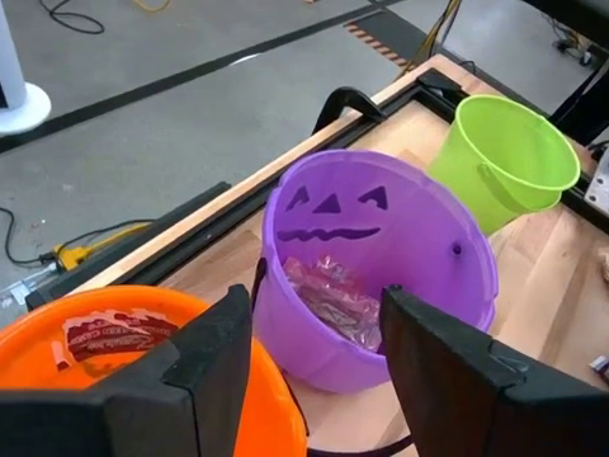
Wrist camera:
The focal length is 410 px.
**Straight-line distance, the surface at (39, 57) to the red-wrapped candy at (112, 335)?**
around 1968 millimetres

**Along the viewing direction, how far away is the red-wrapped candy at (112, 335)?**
around 233 millimetres

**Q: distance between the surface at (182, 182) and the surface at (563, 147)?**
around 1281 millimetres

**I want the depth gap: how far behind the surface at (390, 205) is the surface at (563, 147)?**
around 107 millimetres

